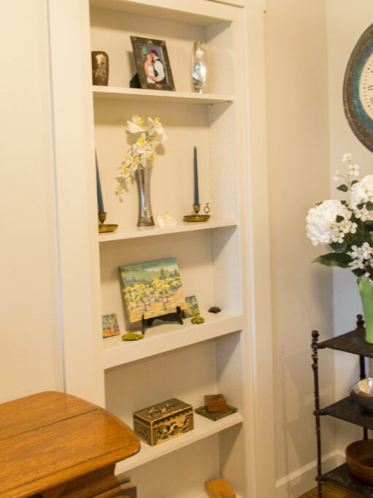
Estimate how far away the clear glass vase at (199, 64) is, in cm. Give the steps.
Opposite edges: (199, 42), (199, 93)
Physical size ≈ 20.0 cm
Apparent size = 93 − 42 = 51 px
Focal length ≈ 600 px
Depth = focal length × physical size / apparent size = 600 × 20.0 / 51 = 235.3 cm
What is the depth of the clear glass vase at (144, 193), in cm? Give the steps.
Opposite edges: (143, 167), (145, 227)
Physical size ≈ 22.4 cm
Apparent size = √((145 − 143)² + (227 − 167)²) = 60 px
Depth = focal length × physical size / apparent size = 600 × 22.4 / 60 = 224.0 cm
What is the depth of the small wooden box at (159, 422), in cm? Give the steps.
Opposite edges: (135, 432), (193, 409)
Physical size ≈ 24.3 cm
Apparent size = √((193 − 135)² + (432 − 409)²) = 62 px
Depth = focal length × physical size / apparent size = 600 × 24.3 / 62 = 235.2 cm
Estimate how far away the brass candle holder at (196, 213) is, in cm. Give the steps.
Opposite edges: (183, 217), (210, 217)
Physical size ≈ 10.6 cm
Apparent size = 210 − 183 = 27 px
Depth = focal length × physical size / apparent size = 600 × 10.6 / 27 = 235.6 cm
